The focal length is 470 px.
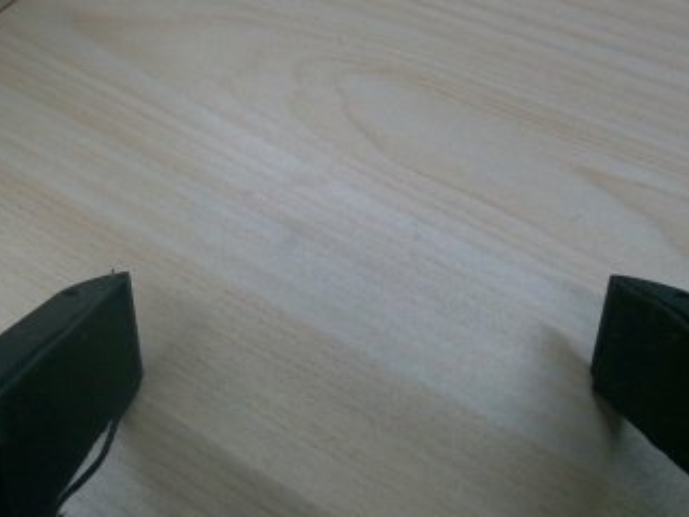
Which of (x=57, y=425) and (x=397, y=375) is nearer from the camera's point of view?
(x=57, y=425)

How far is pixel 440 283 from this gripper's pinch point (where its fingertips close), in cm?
1.9

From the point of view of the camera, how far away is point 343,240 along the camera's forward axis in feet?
0.371

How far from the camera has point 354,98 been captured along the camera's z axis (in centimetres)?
13.4

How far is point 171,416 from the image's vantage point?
94 millimetres

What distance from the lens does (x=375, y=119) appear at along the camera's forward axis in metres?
0.131

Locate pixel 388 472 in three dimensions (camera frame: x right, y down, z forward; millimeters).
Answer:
(8, 41, 91)

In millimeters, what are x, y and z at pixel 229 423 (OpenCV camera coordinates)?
(-23, 33, 94)

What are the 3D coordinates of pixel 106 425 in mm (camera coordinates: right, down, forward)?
(-38, 27, 73)

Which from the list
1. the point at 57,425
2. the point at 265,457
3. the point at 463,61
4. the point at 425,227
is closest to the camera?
the point at 57,425

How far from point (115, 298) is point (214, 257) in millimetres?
38

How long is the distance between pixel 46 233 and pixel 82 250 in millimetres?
11

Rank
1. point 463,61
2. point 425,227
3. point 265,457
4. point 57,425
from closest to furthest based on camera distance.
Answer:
point 57,425, point 265,457, point 425,227, point 463,61

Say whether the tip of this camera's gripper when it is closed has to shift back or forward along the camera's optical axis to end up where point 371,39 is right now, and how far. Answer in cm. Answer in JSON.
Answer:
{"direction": "forward", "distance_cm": 3.3}

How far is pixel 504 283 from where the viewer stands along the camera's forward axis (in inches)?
4.30

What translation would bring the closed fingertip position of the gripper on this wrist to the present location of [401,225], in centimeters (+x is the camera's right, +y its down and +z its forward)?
(1.0, -1.5, 0.3)

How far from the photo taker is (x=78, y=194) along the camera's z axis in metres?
0.117

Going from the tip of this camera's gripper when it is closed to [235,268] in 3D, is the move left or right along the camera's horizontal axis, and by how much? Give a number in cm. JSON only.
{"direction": "left", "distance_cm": 2.9}

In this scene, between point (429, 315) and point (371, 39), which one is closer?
point (429, 315)

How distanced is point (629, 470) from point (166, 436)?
91 mm

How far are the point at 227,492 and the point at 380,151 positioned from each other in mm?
88

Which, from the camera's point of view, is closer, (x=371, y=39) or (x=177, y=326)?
(x=177, y=326)

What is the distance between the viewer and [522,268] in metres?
0.111

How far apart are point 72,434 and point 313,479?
45mm

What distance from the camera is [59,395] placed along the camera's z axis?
0.201ft

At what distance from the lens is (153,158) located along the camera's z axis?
0.123 metres

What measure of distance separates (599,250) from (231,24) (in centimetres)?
12.6
